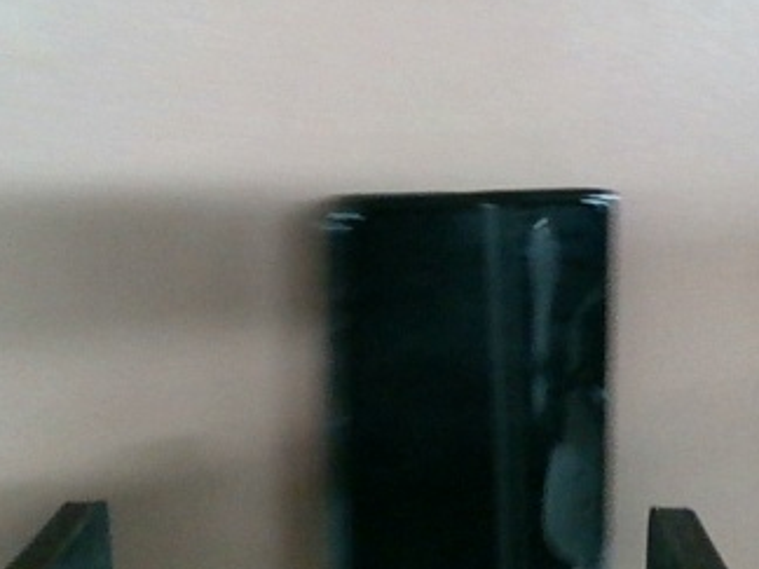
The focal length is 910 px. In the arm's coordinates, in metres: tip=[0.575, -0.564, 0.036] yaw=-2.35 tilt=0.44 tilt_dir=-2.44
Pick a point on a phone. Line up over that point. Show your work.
Phone: at (467, 455)
Spot straight below the gripper: (335, 470)
Error right in the picture ~ 0.028 m
Error up in the picture ~ -0.001 m
Picture right, in the arm's axes = (cos(yaw), sin(yaw)) = (cos(-2.35), sin(-2.35)) = (-0.703, -0.711)
Picture up, in the arm's axes = (-sin(yaw), cos(yaw)) = (0.711, -0.703)
Move = error right * picture right + error up * picture up = 0.028 * (-0.703, -0.711) + (-0.001) * (0.711, -0.703) = (-0.020, -0.019) m
Target = tip + move = (0.575, -0.564) + (-0.020, -0.019) = (0.555, -0.583) m
Length of the move = sqrt((-0.020)**2 + (-0.019)**2) = 0.028 m
Lined up already (within 0.02 m)? 0.028 >= 0.02, so no
